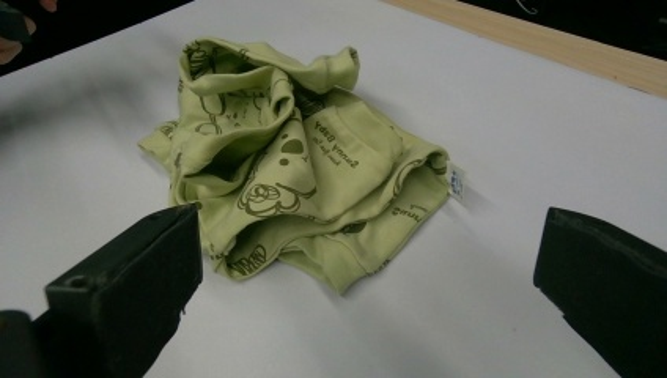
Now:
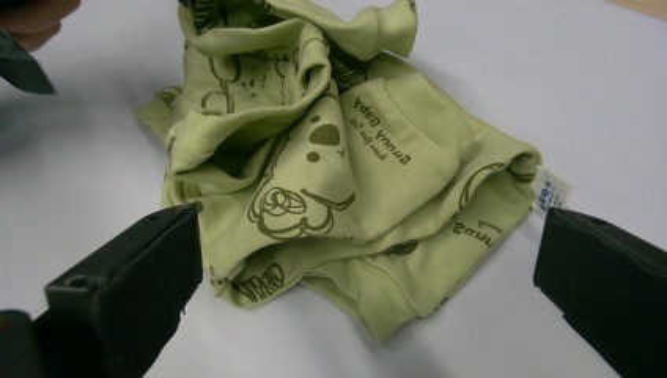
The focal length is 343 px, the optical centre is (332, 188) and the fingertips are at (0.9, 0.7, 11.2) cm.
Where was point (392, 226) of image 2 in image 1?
[345, 210]
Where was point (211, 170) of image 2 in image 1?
[209, 176]
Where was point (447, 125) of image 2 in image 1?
[382, 136]
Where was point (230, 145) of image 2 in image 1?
[222, 159]
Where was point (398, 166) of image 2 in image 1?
[349, 169]
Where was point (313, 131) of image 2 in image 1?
[283, 144]
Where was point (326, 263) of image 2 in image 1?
[297, 238]
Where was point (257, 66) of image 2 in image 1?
[238, 102]
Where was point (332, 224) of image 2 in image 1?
[299, 205]
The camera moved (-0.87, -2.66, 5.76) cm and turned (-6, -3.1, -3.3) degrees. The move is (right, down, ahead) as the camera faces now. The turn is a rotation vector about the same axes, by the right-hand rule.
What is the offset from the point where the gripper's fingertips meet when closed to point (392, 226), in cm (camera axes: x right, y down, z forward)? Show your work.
In image 1: (345, 210)
Lens distortion: small
Without the rotation = (345, 210) rotated by (6, 3.1, 3.3) degrees = (363, 175)
Parallax in y = 175 − 226 = -51 px
Pixels from centre = 175 − 188 = -13 px
Depth = (focal length × move down − pixels from centre × move ahead) ÷ parallax = (343 × (-2.66) − (-13) × 5.76) ÷ (-51) = (-912.38 − (-74.88)) ÷ (-51) = -837.5 ÷ (-51) = 16.4 cm
Right of the camera = (x − centre x) × depth ÷ focal length = (392 − 332) × 16.4 ÷ 343 = 2.9 cm
Down from the camera = (y − centre y) × depth ÷ focal length = (226 − 188) × 16.4 ÷ 343 = 1.8 cm
Offset = (right, down, depth) − fingertips = (2.9, 1.8, 16.4) − (0.9, 0.7, 11.2) = (2.0, 1.1, 5.2) cm
Between the fingers? no
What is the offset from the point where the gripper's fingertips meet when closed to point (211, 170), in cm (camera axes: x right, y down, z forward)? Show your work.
In image 1: (209, 176)
Lens distortion: small
Without the rotation = (209, 176) rotated by (6, 3.1, 3.3) degrees = (230, 134)
Parallax in y = 134 − 170 = -36 px
Pixels from centre = 134 − 188 = -54 px
Depth = (focal length × move down − pixels from centre × move ahead) ÷ parallax = (343 × (-2.66) − (-54) × 5.76) ÷ (-36) = (-912.38 − (-311.04)) ÷ (-36) = -601.34 ÷ (-36) = 16.7 cm
Right of the camera = (x − centre x) × depth ÷ focal length = (211 − 332) × 16.7 ÷ 343 = -5.9 cm
Down from the camera = (y − centre y) × depth ÷ focal length = (170 − 188) × 16.7 ÷ 343 = -0.9 cm
Offset = (right, down, depth) − fingertips = (-5.9, -0.9, 16.7) − (0.9, 0.7, 11.2) = (-6.8, -1.6, 5.5) cm
Between the fingers? no
